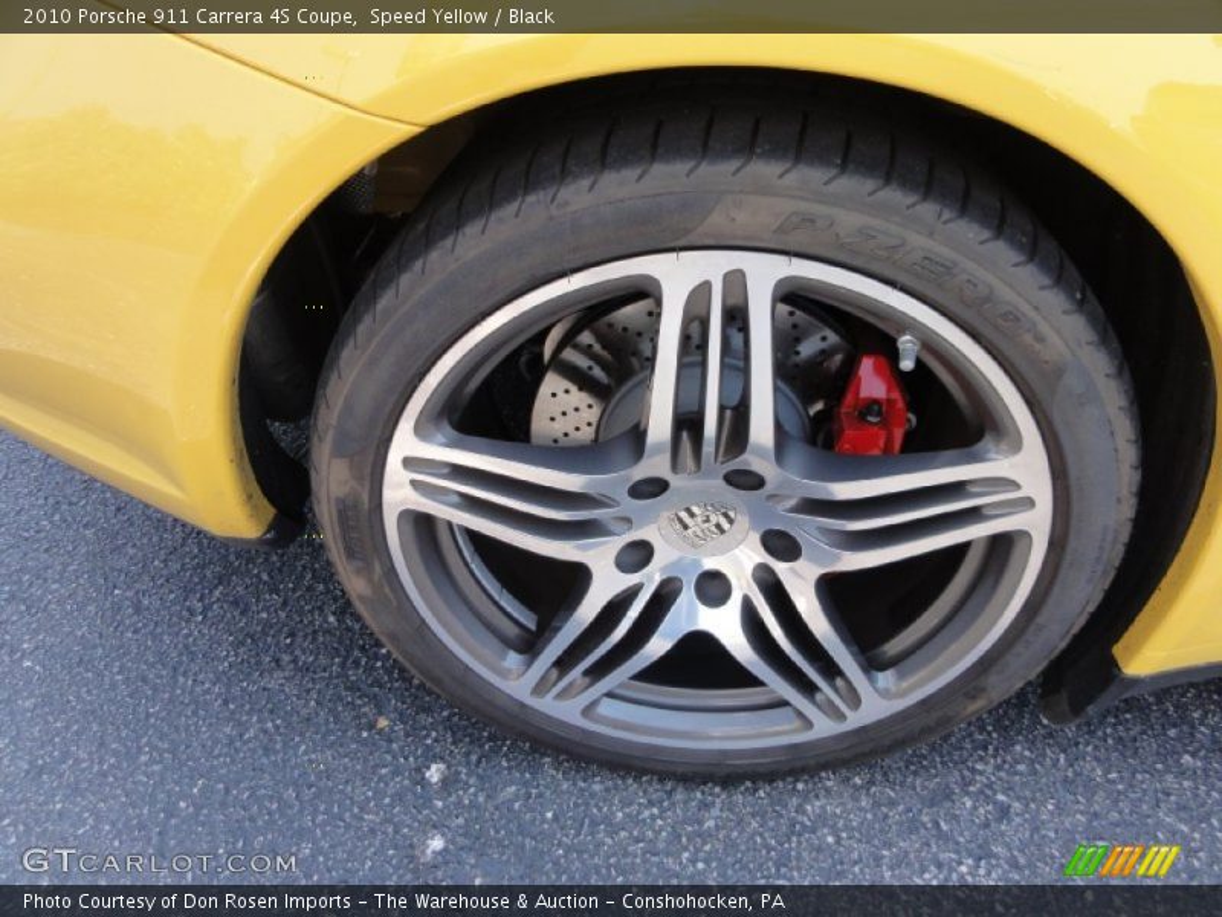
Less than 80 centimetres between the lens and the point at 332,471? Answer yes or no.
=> No
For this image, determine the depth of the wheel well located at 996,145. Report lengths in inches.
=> 53.8 inches
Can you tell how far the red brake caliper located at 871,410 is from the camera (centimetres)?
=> 146.0 centimetres
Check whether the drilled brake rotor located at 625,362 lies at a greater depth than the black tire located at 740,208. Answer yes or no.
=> Yes
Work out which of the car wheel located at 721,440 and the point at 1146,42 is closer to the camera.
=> The point at 1146,42
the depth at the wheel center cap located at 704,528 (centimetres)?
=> 143.0 centimetres
